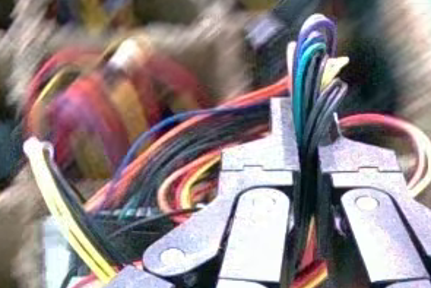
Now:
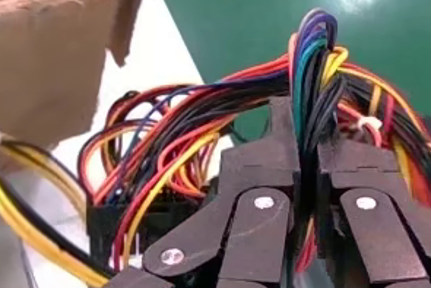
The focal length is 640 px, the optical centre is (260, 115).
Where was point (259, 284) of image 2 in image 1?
on the gripper
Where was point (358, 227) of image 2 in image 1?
on the gripper
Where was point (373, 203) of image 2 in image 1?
on the gripper
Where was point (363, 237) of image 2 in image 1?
on the gripper
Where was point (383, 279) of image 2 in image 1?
on the gripper
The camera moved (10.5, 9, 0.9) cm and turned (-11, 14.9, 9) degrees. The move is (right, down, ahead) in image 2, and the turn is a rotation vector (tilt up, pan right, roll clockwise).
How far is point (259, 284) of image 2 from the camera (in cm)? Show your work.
Match in image 1: it moves with the camera, so can't triangulate
Estimated depth ≈ 9.3 cm
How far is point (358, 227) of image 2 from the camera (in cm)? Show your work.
Match in image 1: it moves with the camera, so can't triangulate
Estimated depth ≈ 10.7 cm
